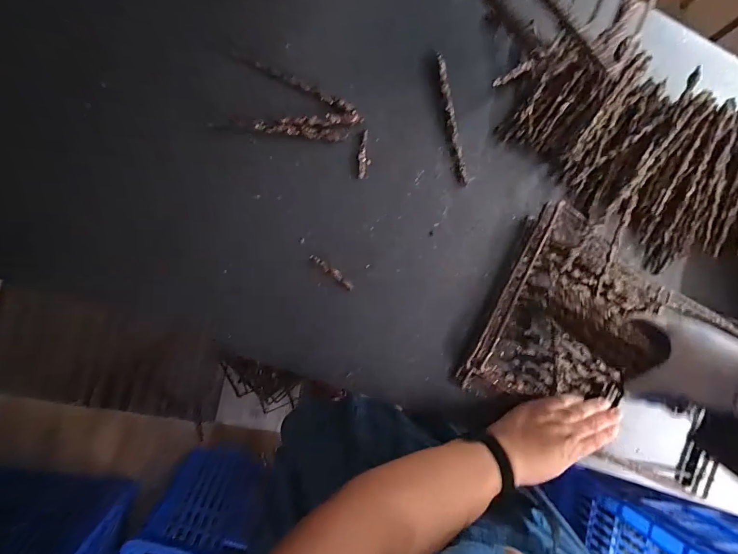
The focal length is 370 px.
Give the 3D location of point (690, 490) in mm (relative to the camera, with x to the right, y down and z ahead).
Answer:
(405, 268, 471)

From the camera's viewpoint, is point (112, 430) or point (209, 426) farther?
point (209, 426)

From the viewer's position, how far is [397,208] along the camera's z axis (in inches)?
16.56

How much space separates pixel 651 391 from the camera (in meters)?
0.335

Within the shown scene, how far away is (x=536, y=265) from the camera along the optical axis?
1.460 feet

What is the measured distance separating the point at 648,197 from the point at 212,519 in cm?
96.1

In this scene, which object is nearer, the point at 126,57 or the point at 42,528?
the point at 126,57

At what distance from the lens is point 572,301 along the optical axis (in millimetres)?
397

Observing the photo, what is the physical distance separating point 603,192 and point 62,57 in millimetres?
538

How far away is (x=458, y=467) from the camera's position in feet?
1.092

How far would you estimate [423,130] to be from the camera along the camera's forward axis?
0.431 metres

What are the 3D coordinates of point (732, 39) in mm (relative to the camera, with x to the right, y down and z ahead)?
(1285, -838, 1320)

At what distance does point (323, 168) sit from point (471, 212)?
17.8 centimetres

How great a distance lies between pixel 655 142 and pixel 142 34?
0.560 meters

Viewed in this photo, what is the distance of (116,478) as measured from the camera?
839 millimetres

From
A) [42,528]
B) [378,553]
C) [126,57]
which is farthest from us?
[42,528]

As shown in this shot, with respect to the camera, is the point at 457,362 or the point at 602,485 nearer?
the point at 457,362

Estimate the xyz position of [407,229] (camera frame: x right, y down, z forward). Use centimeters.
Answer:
(4.3, -5.4, 42.2)

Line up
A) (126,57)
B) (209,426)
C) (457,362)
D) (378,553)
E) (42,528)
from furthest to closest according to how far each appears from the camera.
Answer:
1. (209,426)
2. (42,528)
3. (457,362)
4. (126,57)
5. (378,553)

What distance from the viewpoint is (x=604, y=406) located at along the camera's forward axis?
17.11 inches

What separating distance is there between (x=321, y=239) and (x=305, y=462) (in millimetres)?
331

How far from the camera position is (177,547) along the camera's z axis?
0.711m

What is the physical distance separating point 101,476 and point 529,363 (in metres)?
0.920
